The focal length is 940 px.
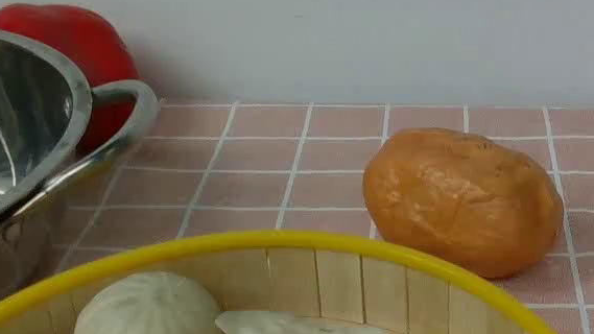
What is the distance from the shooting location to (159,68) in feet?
2.029

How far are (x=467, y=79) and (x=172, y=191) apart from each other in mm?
196

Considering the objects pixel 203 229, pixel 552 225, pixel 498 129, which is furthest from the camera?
pixel 498 129

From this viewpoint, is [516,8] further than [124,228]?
Yes

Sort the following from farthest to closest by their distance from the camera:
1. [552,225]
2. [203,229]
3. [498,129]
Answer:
1. [498,129]
2. [203,229]
3. [552,225]

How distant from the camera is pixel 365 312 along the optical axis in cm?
36.7

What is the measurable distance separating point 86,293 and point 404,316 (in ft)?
0.391

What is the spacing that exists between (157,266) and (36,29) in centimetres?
22.7

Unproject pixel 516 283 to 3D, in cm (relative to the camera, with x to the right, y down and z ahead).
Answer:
(9.8, 5.2, 41.7)

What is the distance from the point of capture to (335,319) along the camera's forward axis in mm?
373

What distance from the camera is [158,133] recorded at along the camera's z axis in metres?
0.579

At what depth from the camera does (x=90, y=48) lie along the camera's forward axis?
547 millimetres

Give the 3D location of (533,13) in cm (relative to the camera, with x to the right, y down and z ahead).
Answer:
(13.9, -9.1, 55.2)

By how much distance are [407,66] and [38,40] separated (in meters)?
0.214

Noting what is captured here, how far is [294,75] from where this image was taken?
0.604m

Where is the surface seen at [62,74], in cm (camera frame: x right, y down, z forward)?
(-11.2, -4.4, 47.2)

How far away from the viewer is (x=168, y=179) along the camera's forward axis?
1.729 ft

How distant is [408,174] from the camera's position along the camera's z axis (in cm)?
41.3

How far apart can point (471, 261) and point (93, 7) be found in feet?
1.031

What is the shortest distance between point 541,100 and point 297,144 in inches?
6.20

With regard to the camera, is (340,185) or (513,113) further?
(513,113)

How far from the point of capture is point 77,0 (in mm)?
603

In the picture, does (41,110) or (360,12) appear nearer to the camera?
(41,110)
